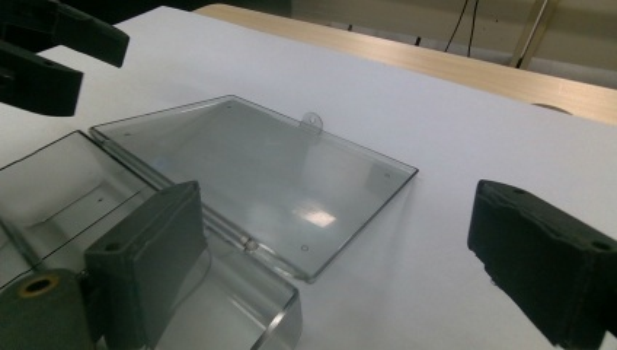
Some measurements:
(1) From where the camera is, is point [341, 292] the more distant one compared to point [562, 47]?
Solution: No
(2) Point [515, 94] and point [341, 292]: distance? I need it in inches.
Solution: 10.9
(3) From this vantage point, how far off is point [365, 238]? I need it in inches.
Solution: 7.1
